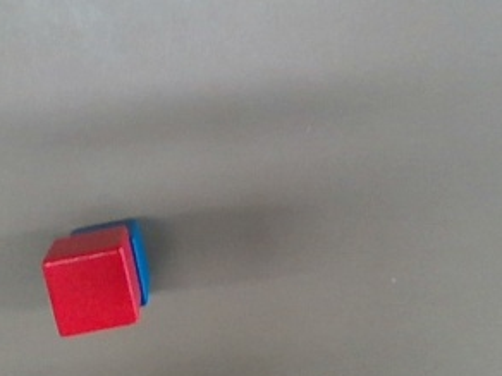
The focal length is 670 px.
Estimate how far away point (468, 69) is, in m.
0.47
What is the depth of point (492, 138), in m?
0.48
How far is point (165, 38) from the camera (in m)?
0.46
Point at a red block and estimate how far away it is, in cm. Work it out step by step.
Position in the image: (91, 278)
Endpoints: (48, 290), (134, 272)
Apparent span = sqrt((134 - 48)^2 + (290 - 272)^2) = 88 px
Physical span ≈ 5.2 cm
Depth = focal length * physical span / apparent span = 670 * 5.2 / 88 = 39.6 cm
